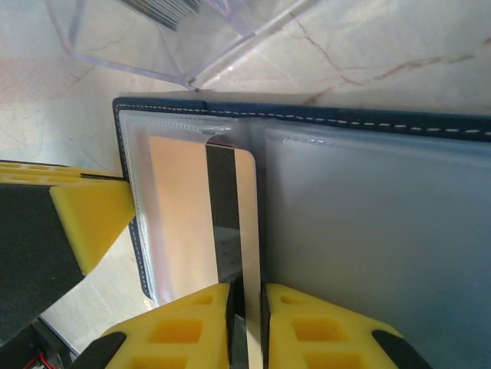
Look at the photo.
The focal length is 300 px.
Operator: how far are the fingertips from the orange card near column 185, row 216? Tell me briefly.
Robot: 4.0 cm, roughly.
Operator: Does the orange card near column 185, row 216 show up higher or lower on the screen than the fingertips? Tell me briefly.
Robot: The orange card near column 185, row 216 is higher in the 2D image.
